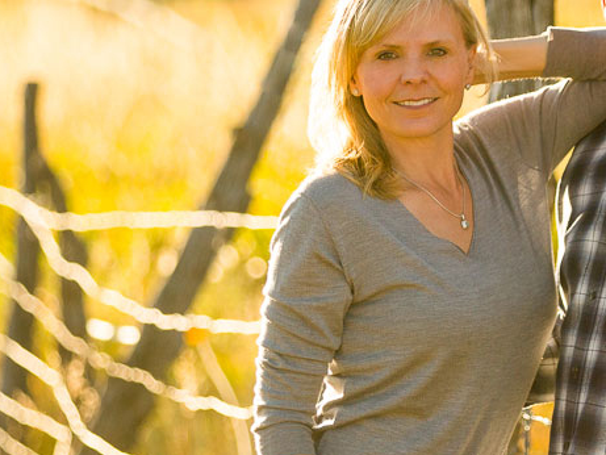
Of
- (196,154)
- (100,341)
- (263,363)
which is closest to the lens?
(263,363)

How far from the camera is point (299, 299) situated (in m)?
4.43

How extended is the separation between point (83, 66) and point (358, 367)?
19.9m

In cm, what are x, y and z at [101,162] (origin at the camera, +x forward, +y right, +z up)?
(1949, -145, 47)

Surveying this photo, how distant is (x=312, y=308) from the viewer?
174 inches

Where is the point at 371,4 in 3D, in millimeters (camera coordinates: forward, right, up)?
(4578, 116, 378)

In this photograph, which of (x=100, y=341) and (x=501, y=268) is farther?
(x=100, y=341)

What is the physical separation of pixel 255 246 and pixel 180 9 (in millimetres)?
20285

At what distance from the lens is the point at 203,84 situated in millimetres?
22472

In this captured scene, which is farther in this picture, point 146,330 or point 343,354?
point 146,330

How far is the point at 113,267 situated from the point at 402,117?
33.3 ft

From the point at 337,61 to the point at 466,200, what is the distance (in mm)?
341

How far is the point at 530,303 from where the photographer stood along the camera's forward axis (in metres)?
4.62

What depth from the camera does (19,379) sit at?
34.4 feet

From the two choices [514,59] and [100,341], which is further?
[100,341]

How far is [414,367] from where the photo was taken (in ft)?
14.8

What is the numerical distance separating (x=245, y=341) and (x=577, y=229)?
832 cm

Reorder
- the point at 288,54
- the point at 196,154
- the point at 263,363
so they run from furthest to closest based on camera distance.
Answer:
the point at 196,154 → the point at 288,54 → the point at 263,363

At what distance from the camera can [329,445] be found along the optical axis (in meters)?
4.61

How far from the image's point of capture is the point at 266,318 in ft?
14.7

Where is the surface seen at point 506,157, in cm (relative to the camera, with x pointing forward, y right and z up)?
(494, 37, 13)

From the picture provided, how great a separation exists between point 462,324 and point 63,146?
16128 mm

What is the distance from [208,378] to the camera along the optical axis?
39.3 feet
